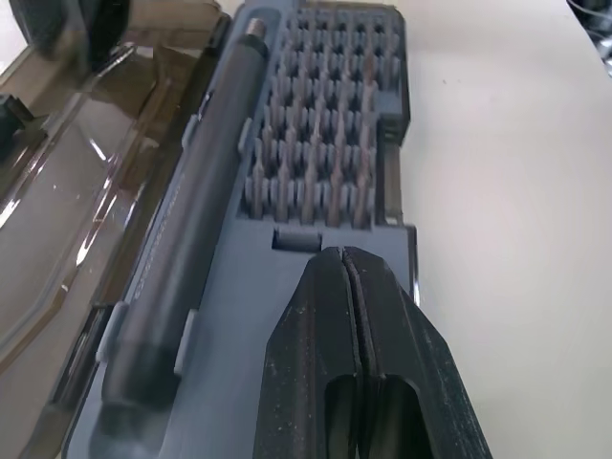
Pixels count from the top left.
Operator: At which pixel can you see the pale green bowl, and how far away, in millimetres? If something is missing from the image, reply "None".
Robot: None
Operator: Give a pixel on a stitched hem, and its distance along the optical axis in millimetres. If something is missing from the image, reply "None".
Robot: None
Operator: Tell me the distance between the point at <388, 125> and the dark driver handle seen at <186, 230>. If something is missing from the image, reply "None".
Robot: Around 79 millimetres.
